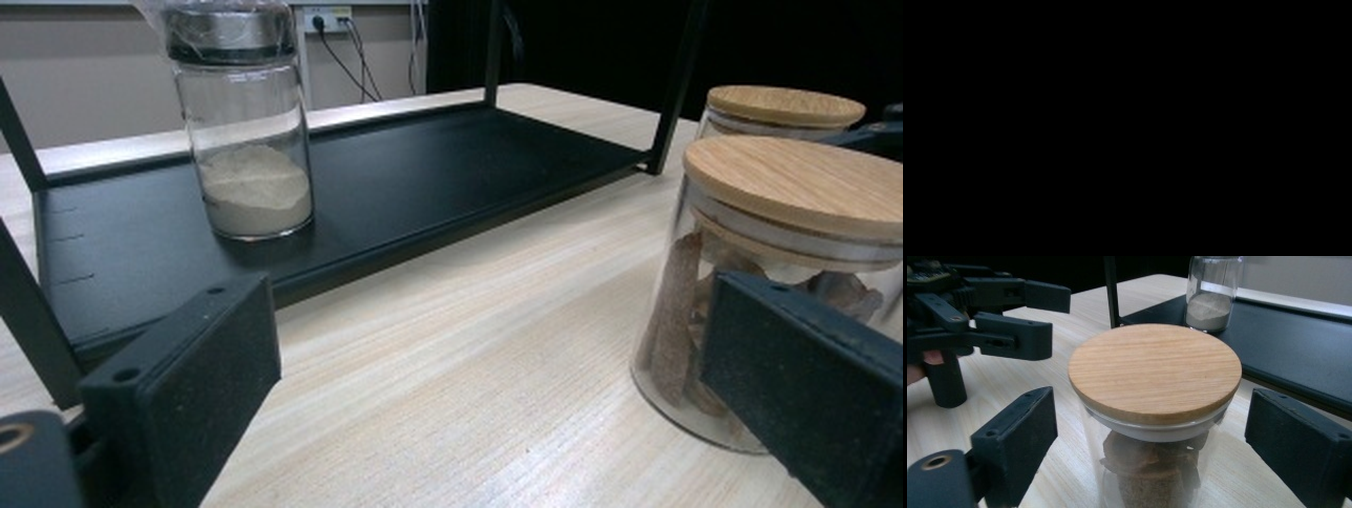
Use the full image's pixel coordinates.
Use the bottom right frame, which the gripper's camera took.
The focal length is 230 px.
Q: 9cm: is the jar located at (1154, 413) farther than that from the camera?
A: No
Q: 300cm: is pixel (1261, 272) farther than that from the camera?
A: No
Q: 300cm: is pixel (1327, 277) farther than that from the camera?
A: No
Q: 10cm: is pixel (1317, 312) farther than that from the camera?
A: Yes
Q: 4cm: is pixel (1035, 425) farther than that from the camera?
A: Yes
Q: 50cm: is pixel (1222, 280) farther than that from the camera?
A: No
